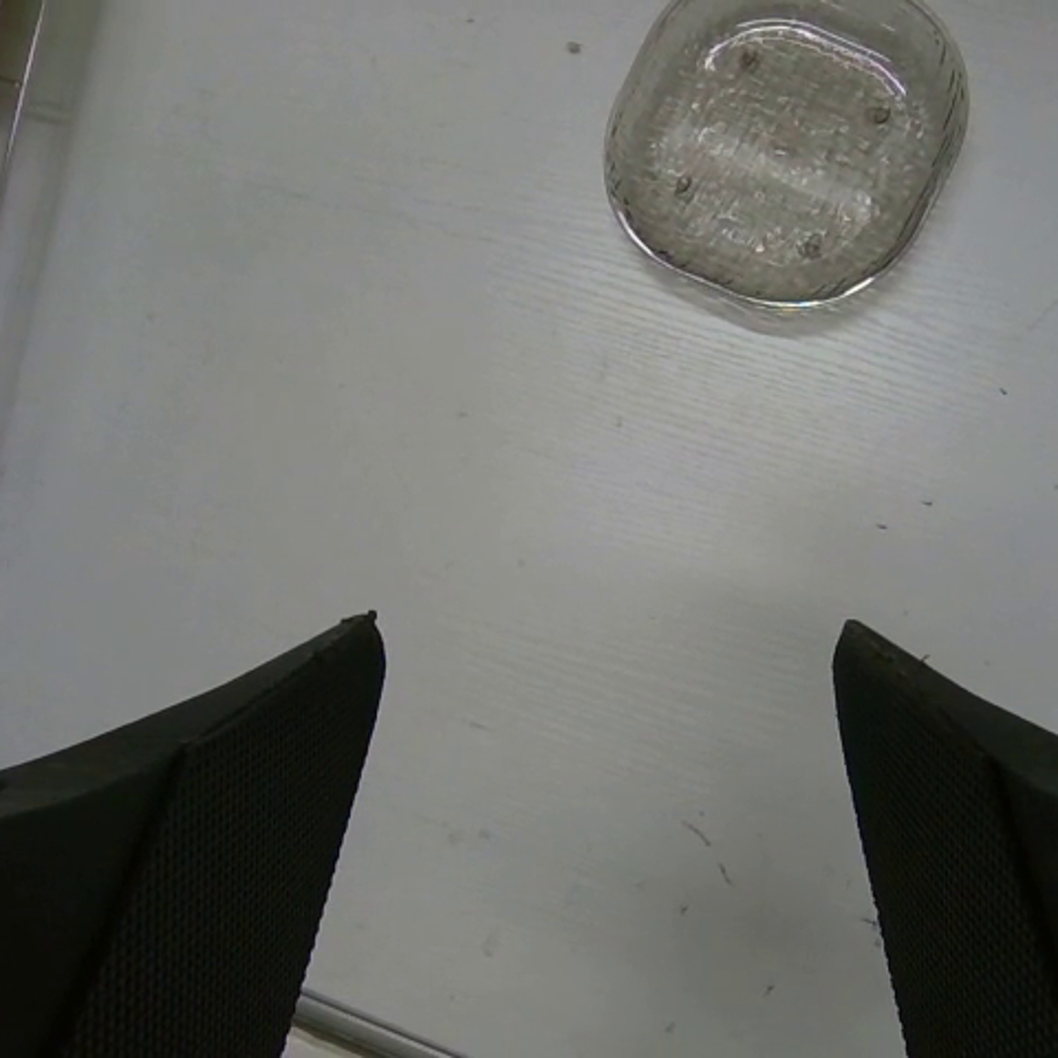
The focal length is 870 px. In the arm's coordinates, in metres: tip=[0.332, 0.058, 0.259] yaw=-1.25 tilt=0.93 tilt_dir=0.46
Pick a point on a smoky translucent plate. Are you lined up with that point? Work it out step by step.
Smoky translucent plate: at (785, 137)
Spot straight below the gripper: (730, 596)
Offset right in the picture ≈ 0.025 m
Offset up in the picture ≈ 0.207 m
Picture right, in the arm's axes = (cos(yaw), sin(yaw)) = (cos(-1.25), sin(-1.25)) = (0.315, -0.949)
Picture up, in the arm's axes = (-sin(yaw), cos(yaw)) = (0.949, 0.315)
Move = offset right * picture right + offset up * picture up = 0.025 * (0.315, -0.949) + 0.207 * (0.949, 0.315) = (0.204, 0.041) m
New position = tip + move = (0.332, 0.058) + (0.204, 0.041) = (0.536, 0.099) m
Distance to move = sqrt(0.204^2 + 0.041^2) = 0.208 m
Lined up (within 0.02 m)? 0.208 >= 0.02, so no
